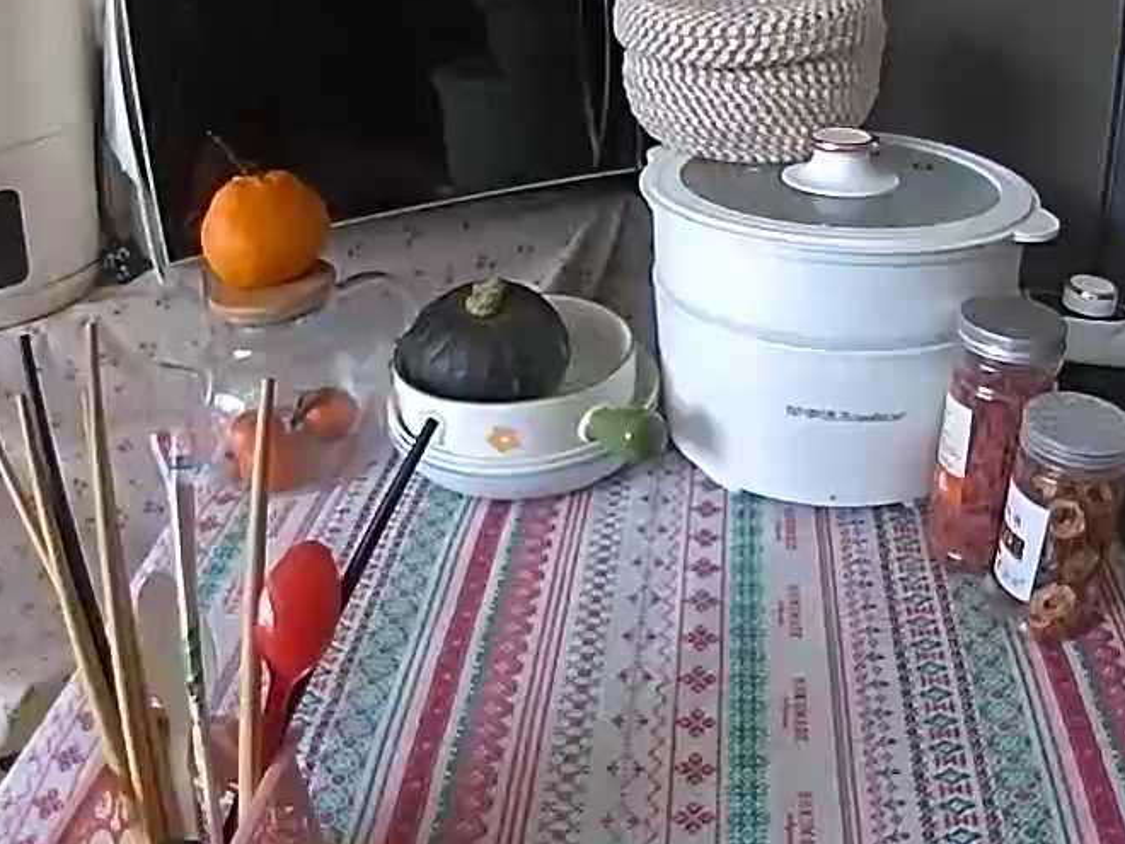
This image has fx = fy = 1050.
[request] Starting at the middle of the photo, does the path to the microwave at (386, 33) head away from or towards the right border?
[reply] Away from
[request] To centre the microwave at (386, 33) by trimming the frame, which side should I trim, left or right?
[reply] Right
